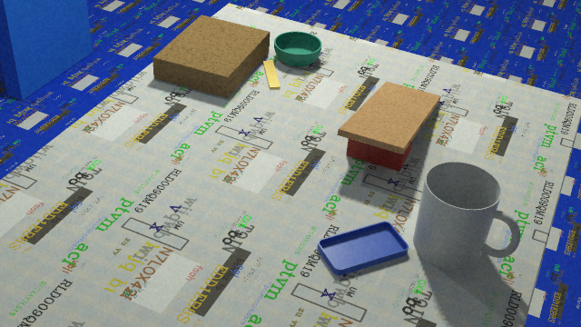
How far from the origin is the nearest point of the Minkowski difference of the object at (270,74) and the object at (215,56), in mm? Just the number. 5
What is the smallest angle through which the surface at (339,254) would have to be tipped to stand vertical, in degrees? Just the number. 90
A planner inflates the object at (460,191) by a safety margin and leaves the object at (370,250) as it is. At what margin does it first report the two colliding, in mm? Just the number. 12
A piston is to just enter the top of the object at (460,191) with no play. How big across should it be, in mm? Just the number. 87
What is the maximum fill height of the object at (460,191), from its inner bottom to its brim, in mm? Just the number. 93
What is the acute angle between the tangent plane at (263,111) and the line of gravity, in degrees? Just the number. 90
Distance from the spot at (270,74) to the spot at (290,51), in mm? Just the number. 85
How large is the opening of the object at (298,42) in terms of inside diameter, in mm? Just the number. 77
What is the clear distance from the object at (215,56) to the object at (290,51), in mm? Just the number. 11
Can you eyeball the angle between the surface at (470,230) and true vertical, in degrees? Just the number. 1
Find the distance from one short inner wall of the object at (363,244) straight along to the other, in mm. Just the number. 100
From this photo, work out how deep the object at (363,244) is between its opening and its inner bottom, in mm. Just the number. 8
